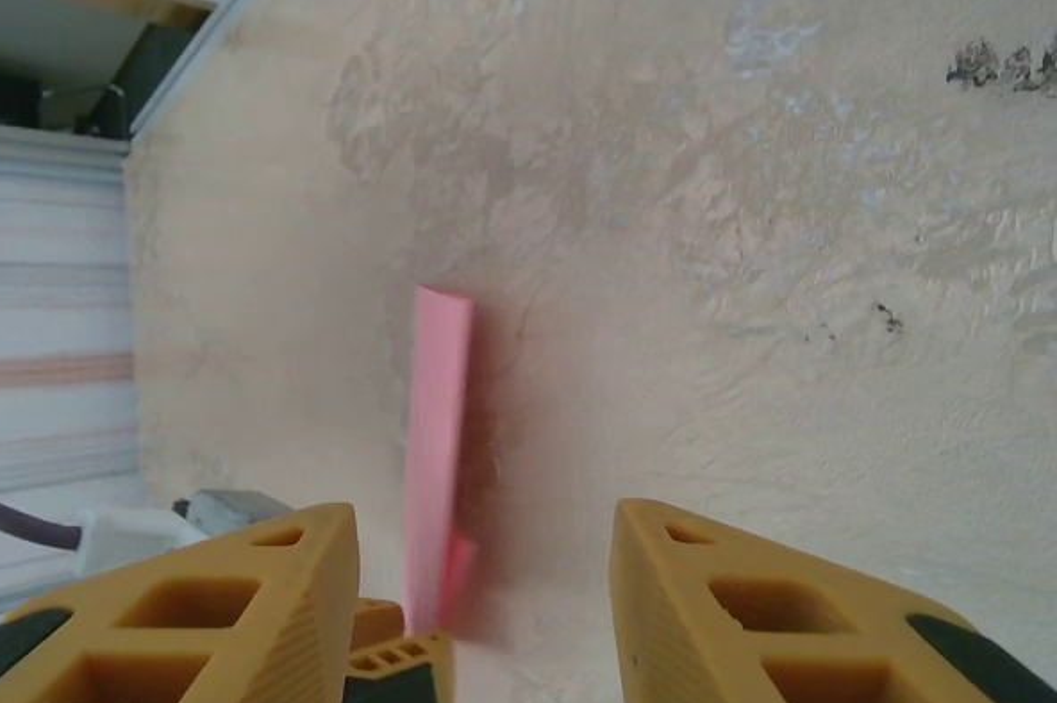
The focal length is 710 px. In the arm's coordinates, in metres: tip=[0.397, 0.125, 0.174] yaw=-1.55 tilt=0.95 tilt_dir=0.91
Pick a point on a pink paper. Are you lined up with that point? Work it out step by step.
Pink paper: pixel (440, 555)
Spot straight below the gripper: (904, 423)
Error right in the picture ~ -0.203 m
Error up in the picture ~ -0.082 m
Picture right, in the arm's axes = (cos(yaw), sin(yaw)) = (cos(-1.55), sin(-1.55)) = (0.021, -1.000)
Picture up, in the arm's axes = (-sin(yaw), cos(yaw)) = (1.000, 0.021)
Move = error right * picture right + error up * picture up = -0.203 * (0.021, -1.000) + (-0.082) * (1.000, 0.021) = (-0.086, 0.201) m
New position = tip + move = (0.397, 0.125) + (-0.086, 0.201) = (0.311, 0.326) m
Length of the move = sqrt((-0.086)**2 + 0.201**2) = 0.219 m
Lined up (within 0.02 m)? 0.219 >= 0.02, so no
